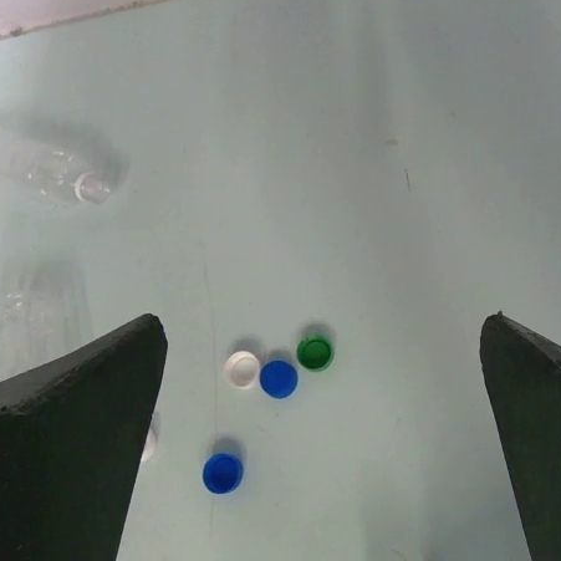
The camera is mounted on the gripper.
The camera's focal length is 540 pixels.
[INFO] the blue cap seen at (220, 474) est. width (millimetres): 33
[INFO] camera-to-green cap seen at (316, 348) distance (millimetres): 451
